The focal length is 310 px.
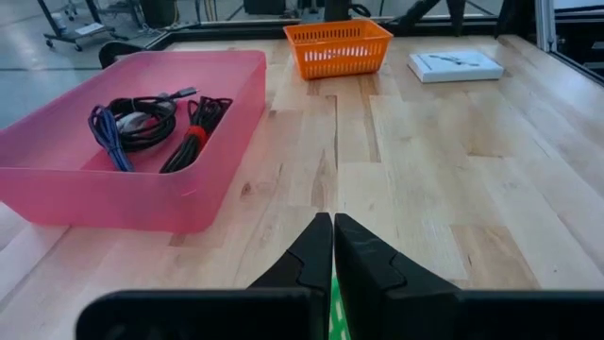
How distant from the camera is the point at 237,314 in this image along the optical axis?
35 millimetres

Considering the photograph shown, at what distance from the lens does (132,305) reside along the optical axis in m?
0.035

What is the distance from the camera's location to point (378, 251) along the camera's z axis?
0.075m

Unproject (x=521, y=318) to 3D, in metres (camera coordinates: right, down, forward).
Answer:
(0.025, 0.017, 0.035)

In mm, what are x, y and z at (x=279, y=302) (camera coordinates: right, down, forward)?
(-3, 15, 35)

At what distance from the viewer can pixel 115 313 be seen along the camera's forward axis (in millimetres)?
35

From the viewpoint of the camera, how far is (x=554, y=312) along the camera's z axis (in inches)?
1.37

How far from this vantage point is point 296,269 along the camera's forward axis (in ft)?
0.216

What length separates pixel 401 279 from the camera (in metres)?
0.062

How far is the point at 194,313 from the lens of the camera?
0.113 ft

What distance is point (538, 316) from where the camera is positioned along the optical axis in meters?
0.035
